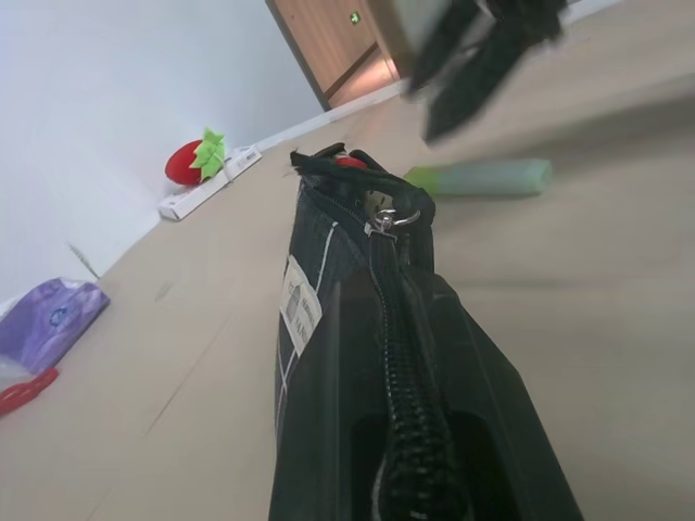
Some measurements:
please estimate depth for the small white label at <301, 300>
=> In this image, the depth of the small white label at <301, 300> is roughly 152 millimetres.
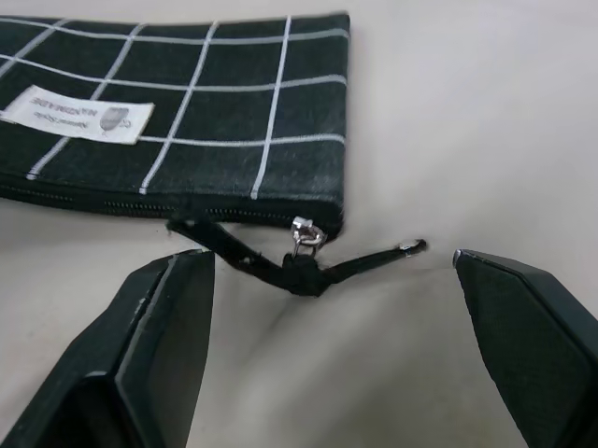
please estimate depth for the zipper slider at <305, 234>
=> In this image, the depth of the zipper slider at <305, 234> is roughly 123 millimetres.
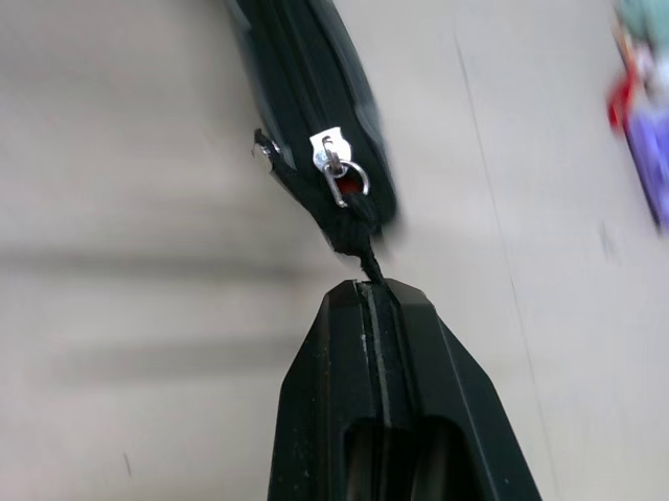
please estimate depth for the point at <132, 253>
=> In this image, the depth of the point at <132, 253> is roughly 159 millimetres.
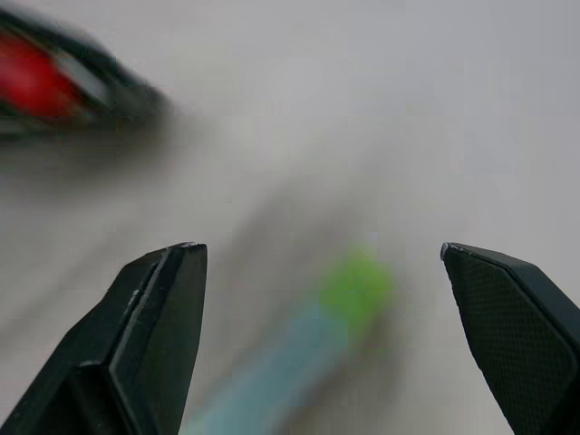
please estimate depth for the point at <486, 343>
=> In this image, the depth of the point at <486, 343> is roughly 81 millimetres.
